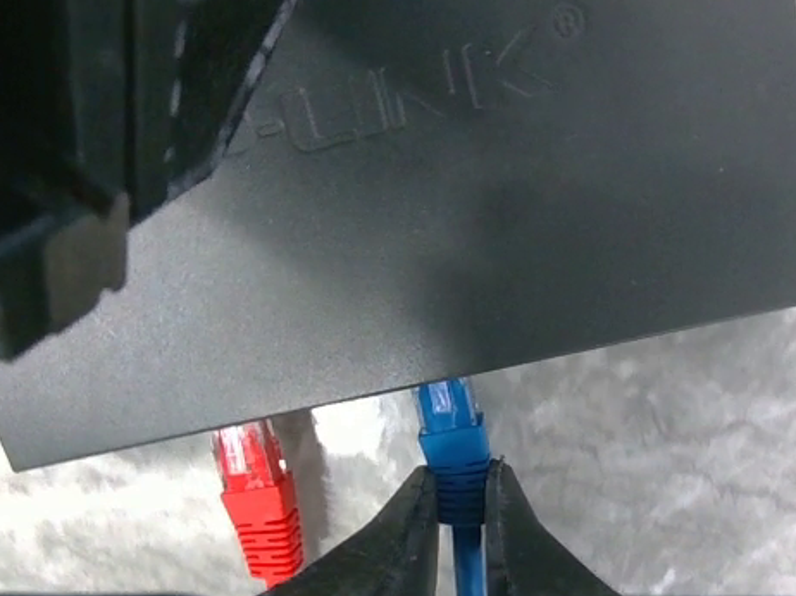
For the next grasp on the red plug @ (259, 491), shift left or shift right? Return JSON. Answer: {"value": "left"}
